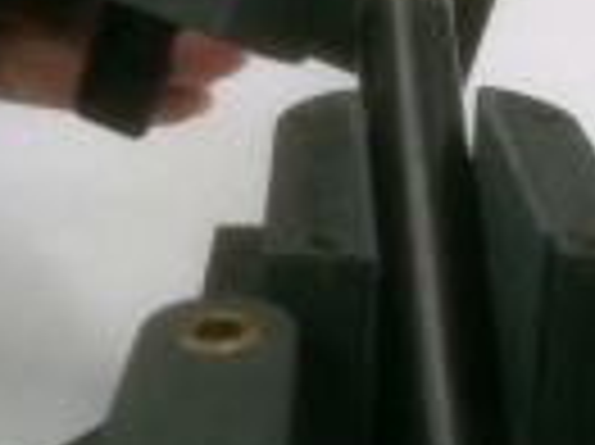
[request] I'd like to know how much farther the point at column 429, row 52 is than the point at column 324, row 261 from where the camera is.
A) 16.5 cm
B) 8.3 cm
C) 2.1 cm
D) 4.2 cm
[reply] D
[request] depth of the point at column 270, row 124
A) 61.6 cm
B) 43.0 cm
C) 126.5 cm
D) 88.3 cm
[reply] B
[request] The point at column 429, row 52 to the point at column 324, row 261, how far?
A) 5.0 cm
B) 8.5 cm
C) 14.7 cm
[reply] A
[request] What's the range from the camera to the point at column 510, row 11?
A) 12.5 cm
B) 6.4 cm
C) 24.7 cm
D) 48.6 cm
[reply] D
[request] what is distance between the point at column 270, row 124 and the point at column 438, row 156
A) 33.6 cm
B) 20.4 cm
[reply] A
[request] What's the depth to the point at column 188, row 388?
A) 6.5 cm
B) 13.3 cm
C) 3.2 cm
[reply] A
